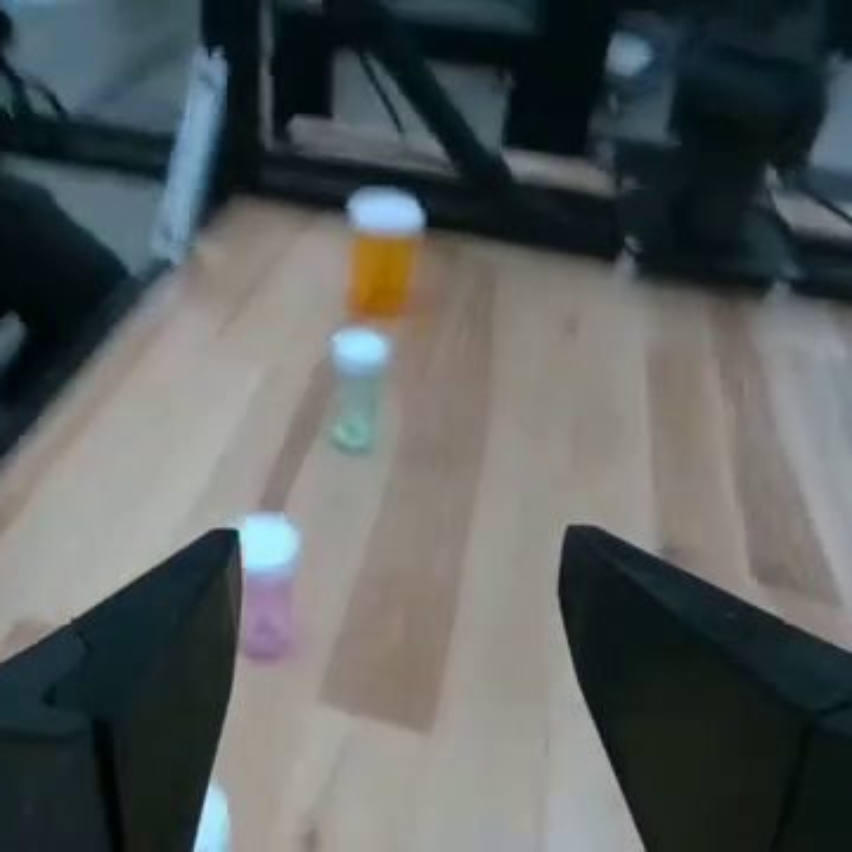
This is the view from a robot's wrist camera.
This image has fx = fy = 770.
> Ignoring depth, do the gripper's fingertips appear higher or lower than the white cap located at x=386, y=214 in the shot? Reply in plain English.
The gripper's fingertips are lower in the shot.
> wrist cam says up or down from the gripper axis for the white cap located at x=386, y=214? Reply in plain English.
That's a move up.
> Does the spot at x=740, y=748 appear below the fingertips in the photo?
Yes.
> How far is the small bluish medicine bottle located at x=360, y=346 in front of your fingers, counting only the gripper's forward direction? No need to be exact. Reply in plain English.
Estimated 27 cm.
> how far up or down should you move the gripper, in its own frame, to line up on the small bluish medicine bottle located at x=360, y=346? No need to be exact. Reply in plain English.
Go 4 cm down.
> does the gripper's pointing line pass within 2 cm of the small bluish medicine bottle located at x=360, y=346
no
